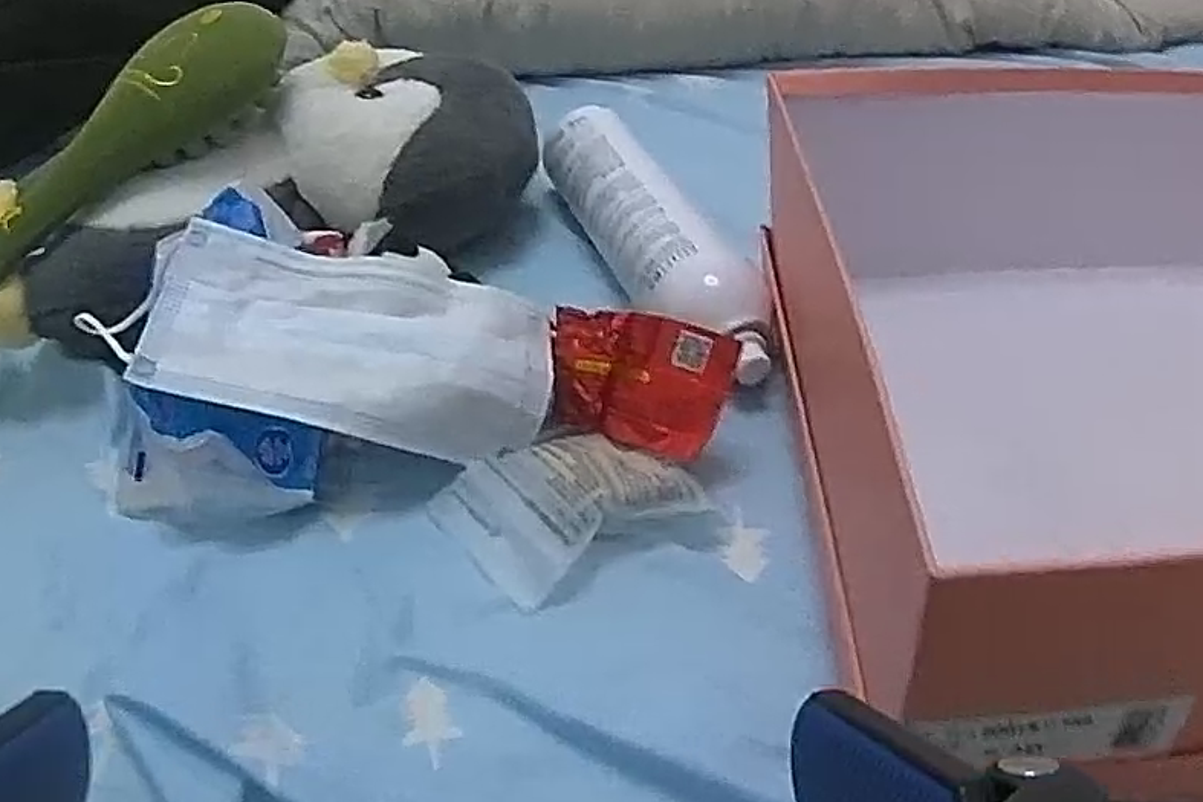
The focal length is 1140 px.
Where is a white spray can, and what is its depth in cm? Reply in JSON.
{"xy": [639, 220], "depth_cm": 54.5}
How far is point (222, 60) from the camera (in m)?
0.55
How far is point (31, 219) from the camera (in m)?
0.54
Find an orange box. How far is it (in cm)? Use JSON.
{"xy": [1191, 455], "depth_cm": 42.2}
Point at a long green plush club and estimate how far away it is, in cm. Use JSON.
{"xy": [197, 69], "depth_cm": 55.0}
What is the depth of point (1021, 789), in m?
0.08
